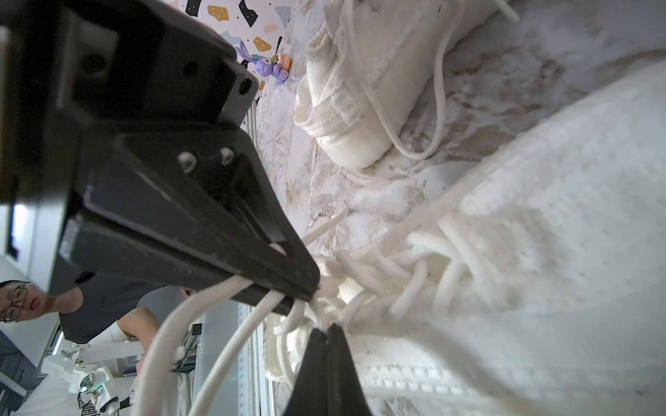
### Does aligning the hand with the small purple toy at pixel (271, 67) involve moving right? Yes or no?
No.

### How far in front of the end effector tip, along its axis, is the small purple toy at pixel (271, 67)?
About 410 mm.

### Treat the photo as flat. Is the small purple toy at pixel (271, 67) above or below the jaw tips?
Above.

